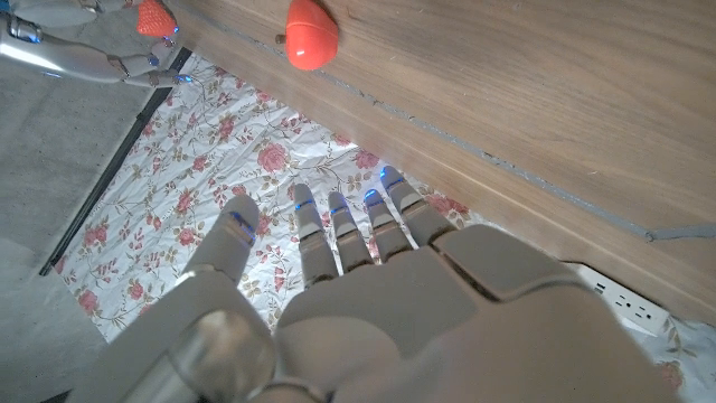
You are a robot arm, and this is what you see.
Query: Along the viewing direction, how far away is pixel (247, 29) in centimeters?
Result: 41.9 cm
Query: please estimate depth for pixel (570, 111)
(Unit: centimeters)
Result: 19.8 cm
Query: Which of pixel (109, 202) or pixel (289, 82) is the shorter distance from the camera?
Result: Pixel (289, 82)
Query: Of pixel (445, 37) and pixel (139, 307), which lies nearer to the camera?
Result: Pixel (445, 37)
Query: Tell me the distance from the viewpoint to pixel (289, 112). (Unit: centimeters)
Result: 71.9 cm
Query: Pixel (109, 202) and pixel (139, 307): distance in centimeters?
Result: 36.8 cm
Query: Roughly how far is pixel (445, 37) from pixel (247, 29) in the actual scene in centimeters?
Result: 36.1 cm
